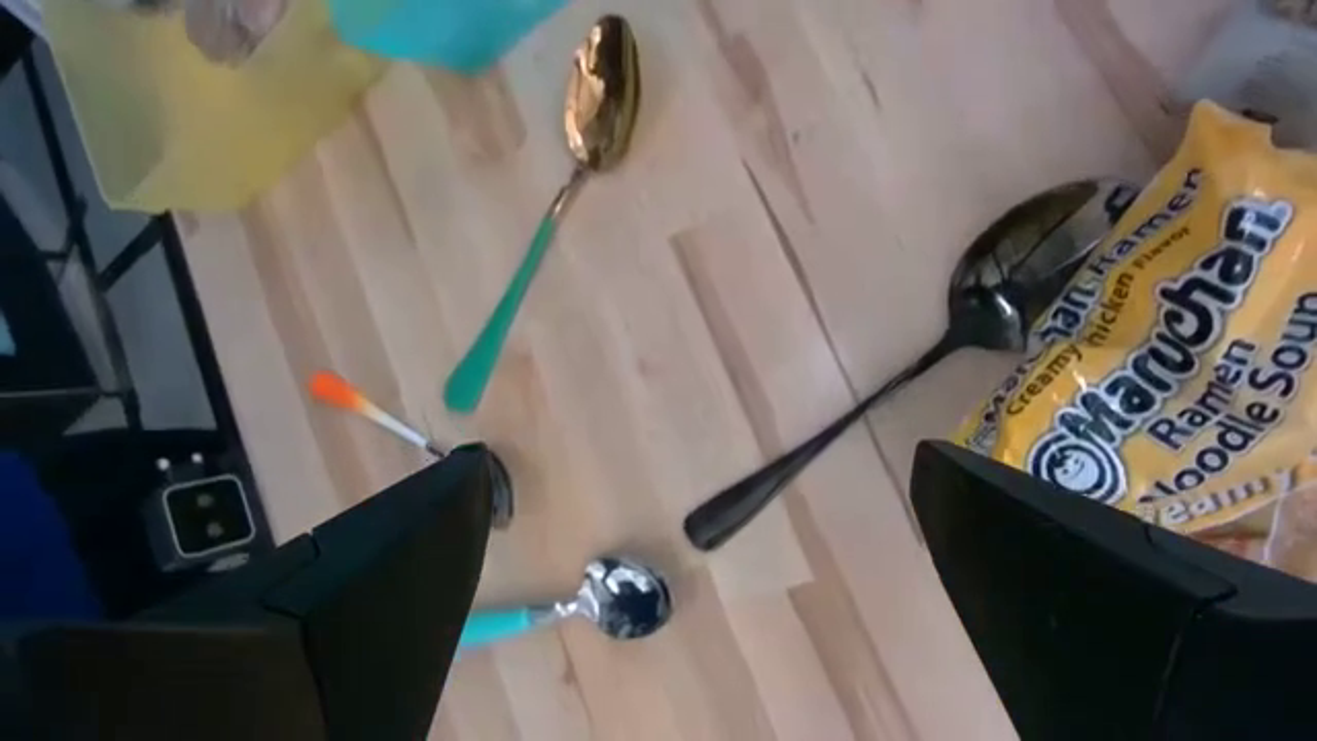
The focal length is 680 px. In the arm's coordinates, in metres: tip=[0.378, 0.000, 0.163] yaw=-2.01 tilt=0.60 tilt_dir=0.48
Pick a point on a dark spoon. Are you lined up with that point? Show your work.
Dark spoon: pixel (1021, 260)
Spot straight below the gripper: (892, 412)
Gap right in the image ≈ 0.044 m
Gap up in the image ≈ 0.052 m
Image right, in the arm's axes = (cos(yaw), sin(yaw)) = (cos(-2.01), sin(-2.01)) = (-0.425, -0.905)
Image up, in the arm's axes = (-sin(yaw), cos(yaw)) = (0.905, -0.425)
Move = gap right × image right + gap up × image up = 0.044 × (-0.425, -0.905) + 0.052 × (0.905, -0.425) = (0.028, -0.062) m
Goal = tip + move = (0.378, 0.000) + (0.028, -0.062) = (0.406, -0.062) m
Distance to move = √(0.028² + (-0.062)²) = 0.068 m
Lined up (within 0.02 m)? 0.068 ≥ 0.02, so no
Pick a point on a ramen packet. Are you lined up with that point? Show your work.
Ramen packet: pixel (1155, 408)
Spot straight below the gripper: (892, 412)
Gap right in the image ≈ 0.075 m
Gap up in the image ≈ 0.007 m
Image right, in the arm's axes = (cos(yaw), sin(yaw)) = (cos(-2.01), sin(-2.01)) = (-0.425, -0.905)
Image up, in the arm's axes = (-sin(yaw), cos(yaw)) = (0.905, -0.425)
Move = gap right × image right + gap up × image up = 0.075 × (-0.425, -0.905) + 0.007 × (0.905, -0.425) = (-0.026, -0.071) m
Goal = tip + move = (0.378, 0.000) + (-0.026, -0.071) = (0.352, -0.071) m
Distance to move = √((-0.026)² + (-0.071)²) = 0.076 m
Lined up (within 0.02 m)? 0.076 ≥ 0.02, so no
